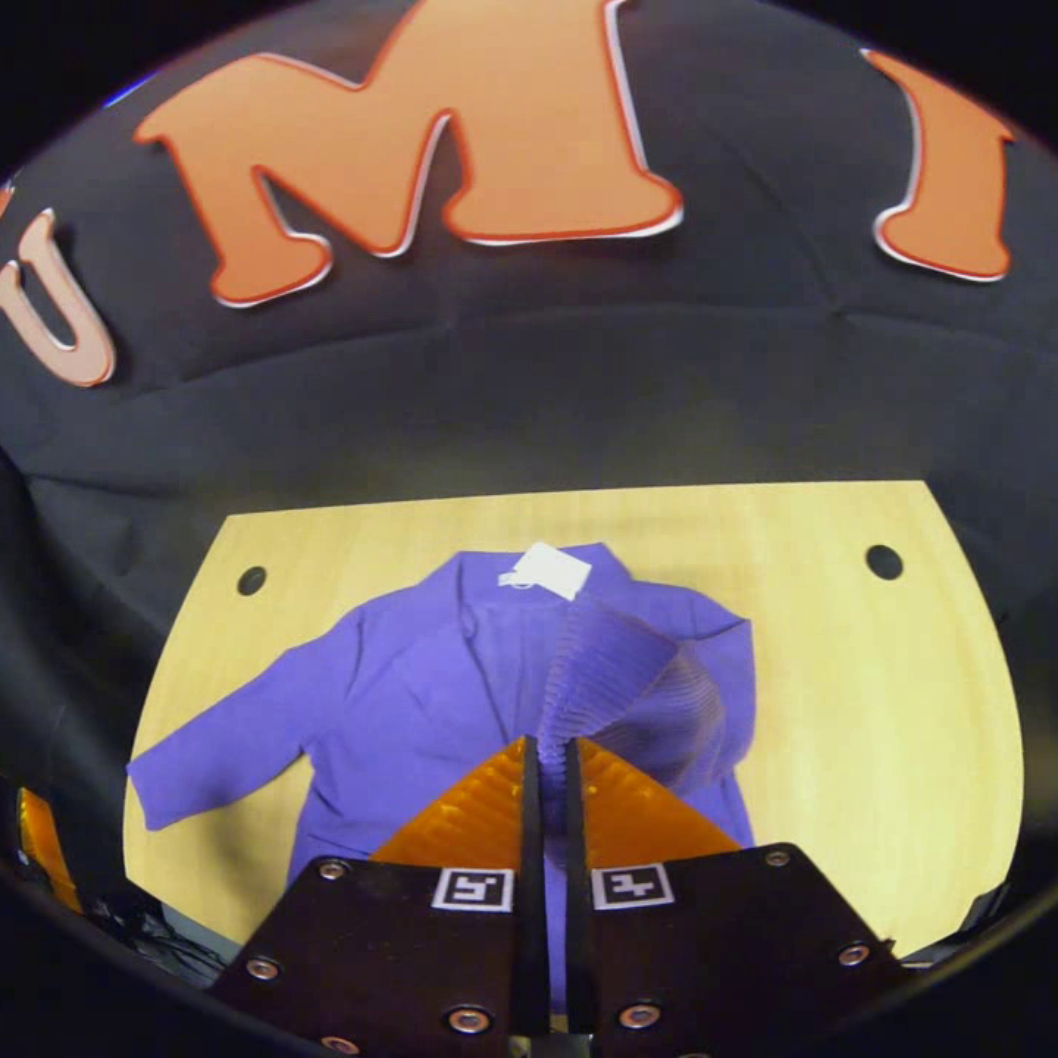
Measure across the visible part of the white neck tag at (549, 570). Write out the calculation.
Real span ≈ 7.9 cm
Edges: (516, 563), (586, 578)
Apparent span = √((586 - 516)² + (578 - 563)²) = 72 px
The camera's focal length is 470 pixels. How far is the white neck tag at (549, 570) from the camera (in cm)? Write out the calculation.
Distance from the camera = focal length · real span / apparent span = 470 · 7.9 / 72 = 51.6 cm
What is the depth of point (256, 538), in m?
0.623
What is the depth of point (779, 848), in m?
0.065
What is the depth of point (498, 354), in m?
0.352
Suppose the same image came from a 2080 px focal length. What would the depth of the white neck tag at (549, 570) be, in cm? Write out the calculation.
Distance from the camera = focal length · real span / apparent span = 2080 · 7.9 / 72 = 228.2 cm
